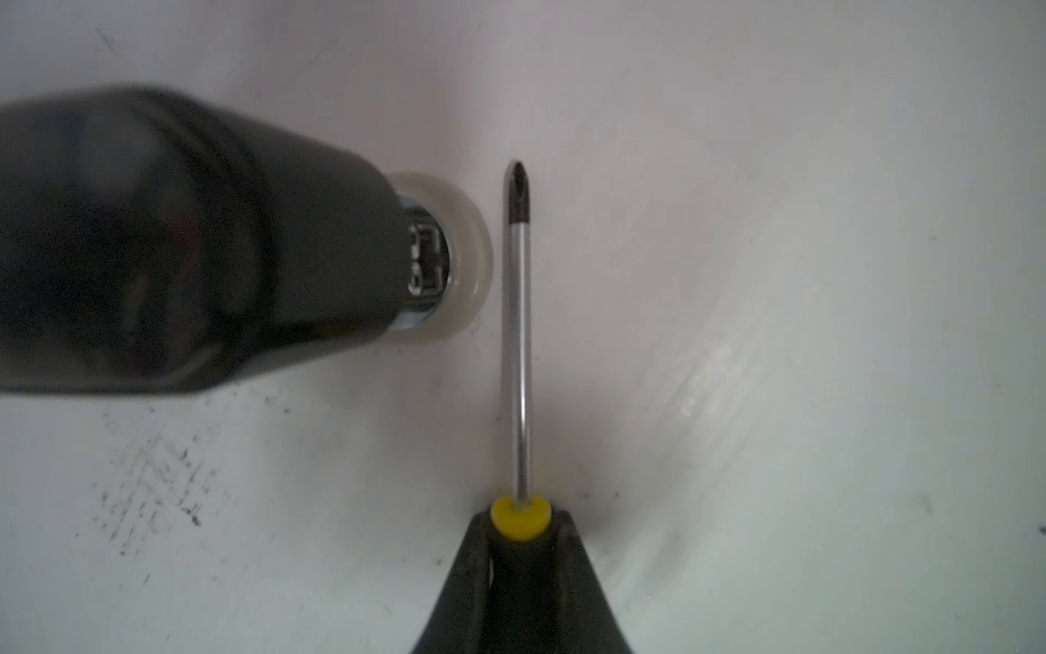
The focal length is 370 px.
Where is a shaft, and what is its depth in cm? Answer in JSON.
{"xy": [517, 175], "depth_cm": 8.0}
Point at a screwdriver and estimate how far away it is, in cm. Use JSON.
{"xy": [521, 600], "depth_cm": 7.6}
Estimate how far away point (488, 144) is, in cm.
8.1
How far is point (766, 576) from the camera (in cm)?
8.9
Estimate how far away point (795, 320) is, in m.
0.080
